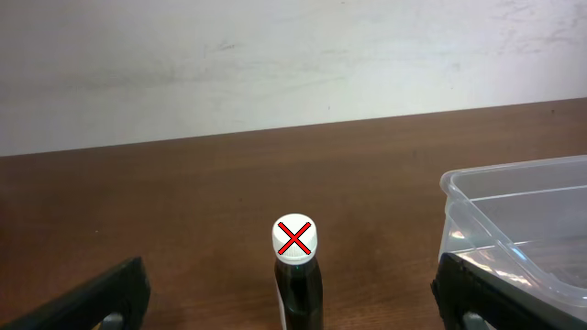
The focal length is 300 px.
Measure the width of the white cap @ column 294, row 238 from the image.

29 mm

